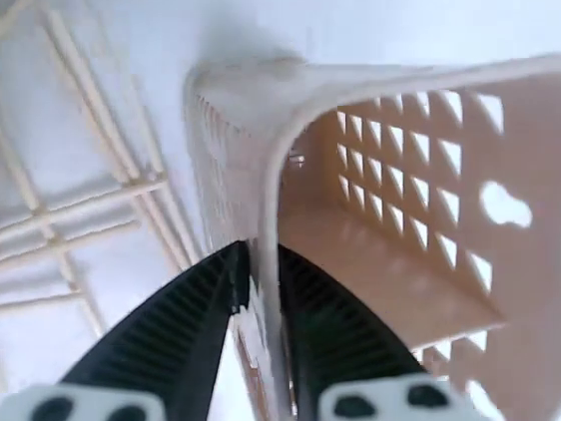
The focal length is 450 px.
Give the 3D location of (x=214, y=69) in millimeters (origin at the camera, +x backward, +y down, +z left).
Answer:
(-230, -73, 34)

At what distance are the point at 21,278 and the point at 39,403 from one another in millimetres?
173

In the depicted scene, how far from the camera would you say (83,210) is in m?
0.225

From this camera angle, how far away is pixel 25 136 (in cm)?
20.8

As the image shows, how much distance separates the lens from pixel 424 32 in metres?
0.270

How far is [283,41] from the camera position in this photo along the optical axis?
24.0 centimetres

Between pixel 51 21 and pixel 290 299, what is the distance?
17.6 cm

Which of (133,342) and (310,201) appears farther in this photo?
(310,201)

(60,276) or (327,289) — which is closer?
(327,289)

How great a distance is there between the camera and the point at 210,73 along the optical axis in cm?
23.0

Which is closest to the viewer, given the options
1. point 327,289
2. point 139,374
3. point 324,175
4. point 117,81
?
point 139,374

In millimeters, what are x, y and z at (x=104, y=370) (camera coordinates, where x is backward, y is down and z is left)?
(-85, 30, 33)

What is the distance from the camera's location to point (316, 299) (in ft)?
0.351

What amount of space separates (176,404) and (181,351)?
1.3cm

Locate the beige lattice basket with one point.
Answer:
[423,141]

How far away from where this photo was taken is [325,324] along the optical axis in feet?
0.325

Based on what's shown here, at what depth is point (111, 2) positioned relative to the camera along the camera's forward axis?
20.6 cm

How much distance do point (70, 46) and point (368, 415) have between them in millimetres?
202
